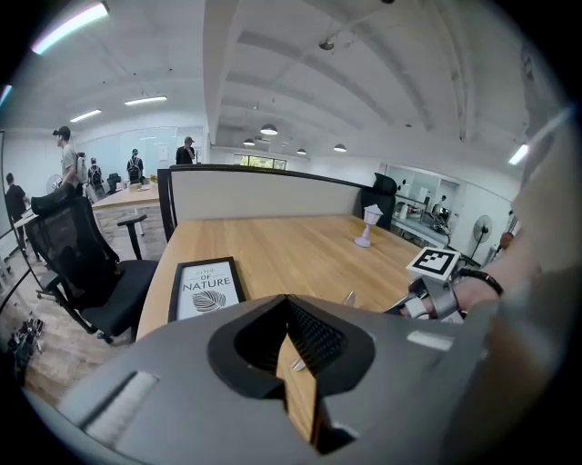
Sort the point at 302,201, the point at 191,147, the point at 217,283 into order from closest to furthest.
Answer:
1. the point at 217,283
2. the point at 302,201
3. the point at 191,147

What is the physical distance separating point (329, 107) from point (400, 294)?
18.480 ft

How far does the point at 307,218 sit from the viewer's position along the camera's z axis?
33.17 inches

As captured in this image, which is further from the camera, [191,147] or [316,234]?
[191,147]

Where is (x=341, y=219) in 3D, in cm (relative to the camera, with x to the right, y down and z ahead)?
(37.6, -7.9, 93.3)

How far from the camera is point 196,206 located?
22.98 inches

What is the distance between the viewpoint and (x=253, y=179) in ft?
2.168

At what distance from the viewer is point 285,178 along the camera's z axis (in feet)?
2.436

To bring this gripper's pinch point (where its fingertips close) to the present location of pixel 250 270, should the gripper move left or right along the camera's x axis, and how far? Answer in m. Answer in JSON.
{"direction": "left", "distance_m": 0.111}

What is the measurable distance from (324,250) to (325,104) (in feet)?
17.603

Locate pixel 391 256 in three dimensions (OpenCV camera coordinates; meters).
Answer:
(0.459, 0.117, 0.522)

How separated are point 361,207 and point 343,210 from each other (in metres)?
0.198

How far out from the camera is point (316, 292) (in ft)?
1.027

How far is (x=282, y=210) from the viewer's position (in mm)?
809

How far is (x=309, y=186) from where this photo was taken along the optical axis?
83.7cm

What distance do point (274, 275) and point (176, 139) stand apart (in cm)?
541.2

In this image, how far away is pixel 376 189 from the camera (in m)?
1.074

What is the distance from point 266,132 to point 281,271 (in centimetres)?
437.9

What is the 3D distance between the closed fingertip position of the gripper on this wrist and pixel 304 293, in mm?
221

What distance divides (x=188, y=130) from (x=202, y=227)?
513.4 centimetres

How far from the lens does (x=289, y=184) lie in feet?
2.521

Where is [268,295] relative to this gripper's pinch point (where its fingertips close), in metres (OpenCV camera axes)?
(-0.052, 0.093, 0.179)

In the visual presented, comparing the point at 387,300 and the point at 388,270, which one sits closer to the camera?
the point at 387,300

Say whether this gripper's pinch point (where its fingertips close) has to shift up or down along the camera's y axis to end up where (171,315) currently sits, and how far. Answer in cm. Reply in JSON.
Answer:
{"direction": "down", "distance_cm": 10.4}

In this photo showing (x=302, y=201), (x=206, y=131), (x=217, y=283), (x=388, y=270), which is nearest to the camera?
(x=217, y=283)

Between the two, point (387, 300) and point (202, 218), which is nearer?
point (387, 300)

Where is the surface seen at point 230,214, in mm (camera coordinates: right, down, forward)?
(-297, -81, 676)
